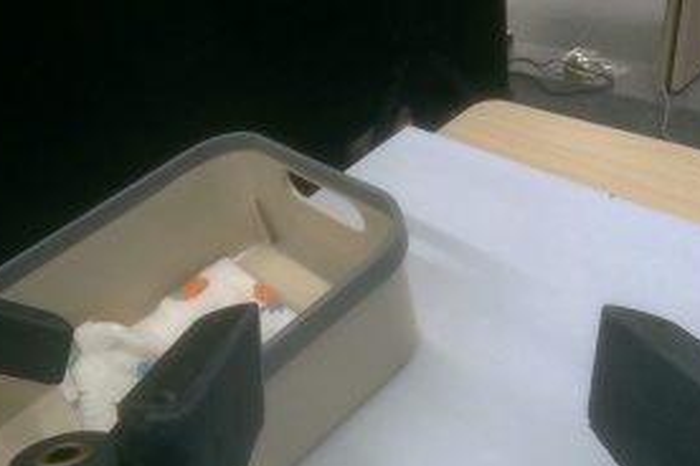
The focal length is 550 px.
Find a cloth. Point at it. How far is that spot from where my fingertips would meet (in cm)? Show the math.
Where the fingertips would meet: at (420, 346), depth ≈ 11.2 cm
Cloth: at (117, 350), depth ≈ 33.1 cm
Ahead = object depth − fingertip depth = 33.1 − 11.2 = 21.9 cm
Right of the fingertips ≈ -16.5 cm
Down from the fingertips ≈ 1.9 cm
Total distance = √(ahead² + right² + down²) = √(21.9² + (-16.5)² + 1.9²) = 27.5 cm
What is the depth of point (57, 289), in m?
0.339
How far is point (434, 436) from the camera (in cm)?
27.9
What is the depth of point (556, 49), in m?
1.905
